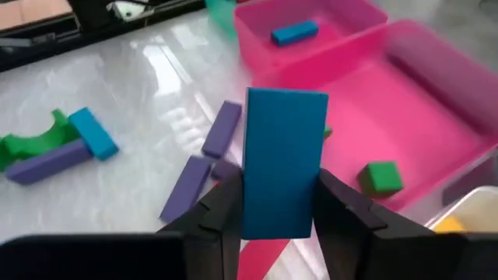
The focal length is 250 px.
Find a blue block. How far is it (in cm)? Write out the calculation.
Position in the image: (283, 159)
Edge pixels: (279, 238), (287, 89)
Size in pixels = √((287 − 279)² + (238 − 89)²) = 149 px
Actual size ≈ 6.0 cm
Distance = focal length × actual size / size in pixels = 250 × 6.0 / 149 = 10.1 cm
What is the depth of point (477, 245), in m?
0.035
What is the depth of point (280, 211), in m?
0.101
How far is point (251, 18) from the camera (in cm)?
37.3
